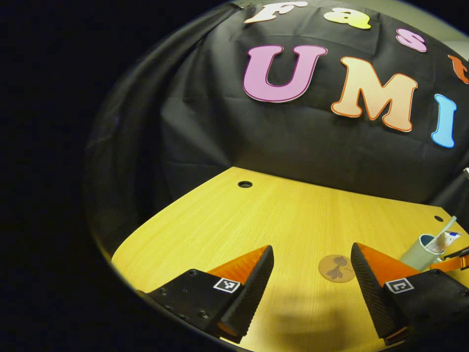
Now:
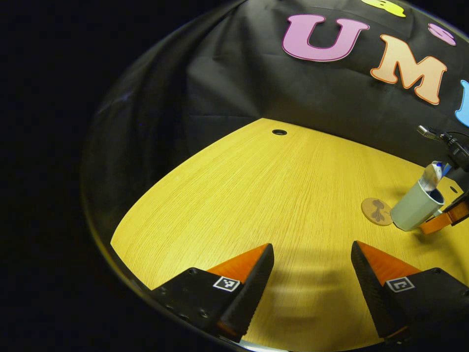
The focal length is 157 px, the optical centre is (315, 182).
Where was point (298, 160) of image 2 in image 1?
[256, 215]
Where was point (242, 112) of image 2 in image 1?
[214, 160]
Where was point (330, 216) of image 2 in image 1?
[277, 277]
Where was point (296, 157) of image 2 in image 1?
[253, 212]
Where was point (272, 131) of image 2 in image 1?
[238, 182]
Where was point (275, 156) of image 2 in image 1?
[233, 211]
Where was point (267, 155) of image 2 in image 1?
[226, 210]
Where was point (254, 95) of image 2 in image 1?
[221, 143]
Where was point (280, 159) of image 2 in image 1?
[237, 215]
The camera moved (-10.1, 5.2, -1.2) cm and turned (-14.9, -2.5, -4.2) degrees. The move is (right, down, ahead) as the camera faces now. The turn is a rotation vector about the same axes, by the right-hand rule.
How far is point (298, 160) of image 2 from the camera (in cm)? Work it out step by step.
Match in image 1: (256, 215)
Lens distortion: too large to triangulate
Depth ≈ 42.9 cm
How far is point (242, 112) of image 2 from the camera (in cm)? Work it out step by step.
Match in image 1: (214, 160)
Lens distortion: too large to triangulate
Depth ≈ 53.9 cm
